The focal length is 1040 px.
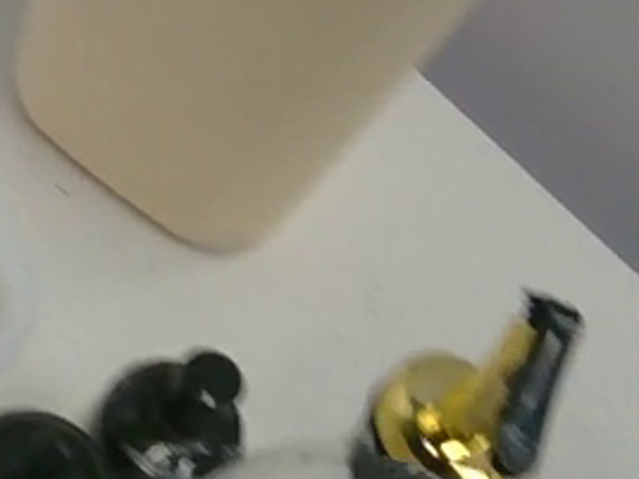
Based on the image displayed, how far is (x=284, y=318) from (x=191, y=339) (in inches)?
2.41

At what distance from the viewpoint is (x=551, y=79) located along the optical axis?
797 mm

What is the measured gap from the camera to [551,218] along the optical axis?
0.739m

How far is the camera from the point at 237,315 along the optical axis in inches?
22.57

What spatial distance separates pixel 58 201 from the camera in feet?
1.841

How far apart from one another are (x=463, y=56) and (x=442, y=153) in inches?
4.84

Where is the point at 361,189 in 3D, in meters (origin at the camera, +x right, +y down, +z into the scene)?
(0.022, -0.030, 0.675)

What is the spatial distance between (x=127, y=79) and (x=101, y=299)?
11.3 centimetres

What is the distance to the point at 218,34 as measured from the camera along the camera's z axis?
476 millimetres

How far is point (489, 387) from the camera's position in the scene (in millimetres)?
224

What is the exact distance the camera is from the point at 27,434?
353 mm

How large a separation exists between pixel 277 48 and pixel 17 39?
0.222 meters

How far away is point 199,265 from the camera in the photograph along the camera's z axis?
0.581 meters

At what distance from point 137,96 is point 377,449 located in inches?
12.89

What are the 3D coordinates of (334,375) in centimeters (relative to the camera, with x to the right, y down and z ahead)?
(0.7, 7.5, 58.1)

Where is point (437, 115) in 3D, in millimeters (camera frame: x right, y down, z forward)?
(74, -82, 749)

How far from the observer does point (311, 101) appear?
49.1 centimetres

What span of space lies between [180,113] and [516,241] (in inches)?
10.98
